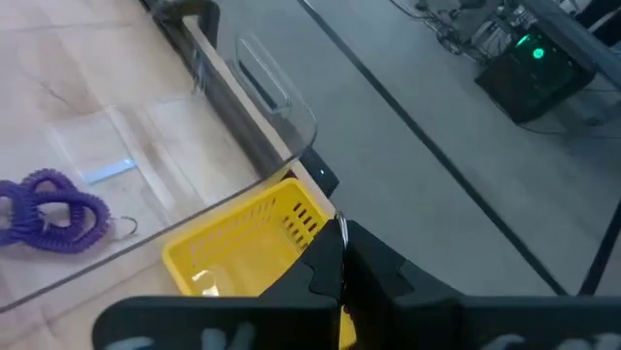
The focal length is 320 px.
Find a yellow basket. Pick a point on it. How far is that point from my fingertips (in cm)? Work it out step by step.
Where the fingertips would meet: at (342, 230), depth ≈ 10.9 cm
Yellow basket: at (254, 246), depth ≈ 26.7 cm
Forward = object depth − fingertip depth = 26.7 − 10.9 = 15.8 cm
Right of the fingertips ≈ -5.9 cm
Down from the fingertips ≈ 4.0 cm
Straight-line distance = √(forward² + right² + down²) = √(15.8² + (-5.9)² + 4.0²) = 17.3 cm
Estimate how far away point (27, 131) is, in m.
0.253
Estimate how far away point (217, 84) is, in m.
0.330
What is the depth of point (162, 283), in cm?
23.3
